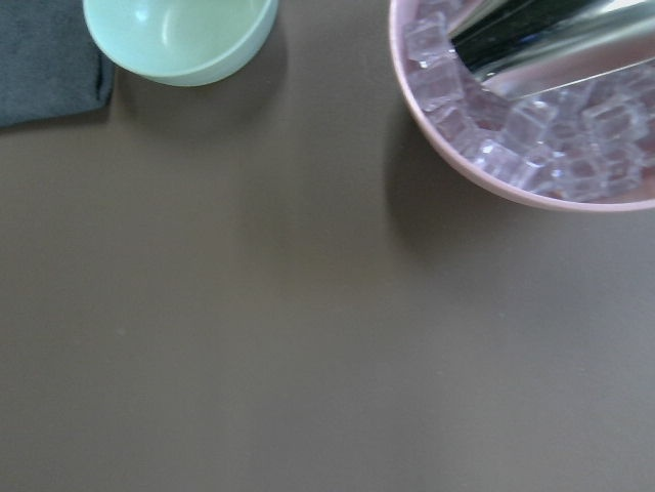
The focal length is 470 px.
If you stretched a string from pixel (149, 317) straight to pixel (419, 301), how long would it be in mm? Just the number.
Answer:
210
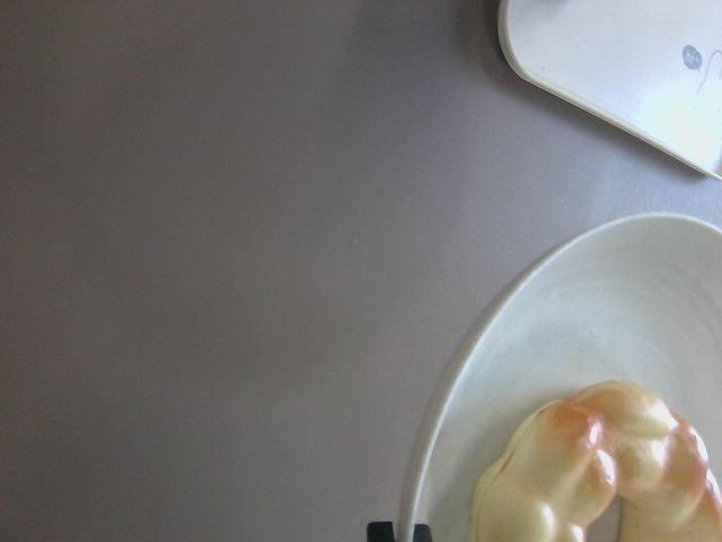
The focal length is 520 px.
If you stretched a string from pixel (361, 522) straight to pixel (139, 76), how long would it be in mm? Just the number.
Answer:
273
